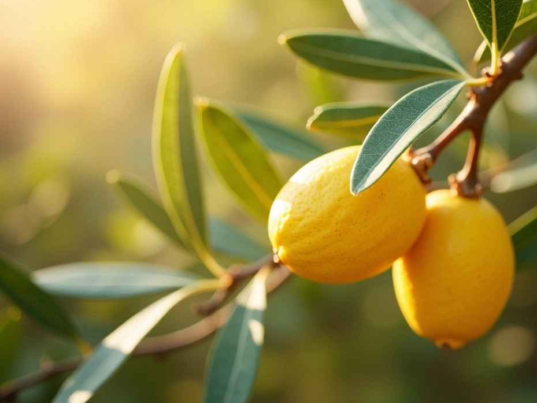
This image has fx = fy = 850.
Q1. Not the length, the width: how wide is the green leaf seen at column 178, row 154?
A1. 0.013 metres

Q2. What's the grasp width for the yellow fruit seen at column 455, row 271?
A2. 0.029 metres

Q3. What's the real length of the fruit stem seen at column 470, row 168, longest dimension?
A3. 0.020 metres

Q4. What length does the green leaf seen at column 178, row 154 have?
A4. 0.063 metres

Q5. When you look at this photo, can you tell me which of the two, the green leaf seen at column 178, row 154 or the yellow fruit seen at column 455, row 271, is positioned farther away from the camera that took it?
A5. the green leaf

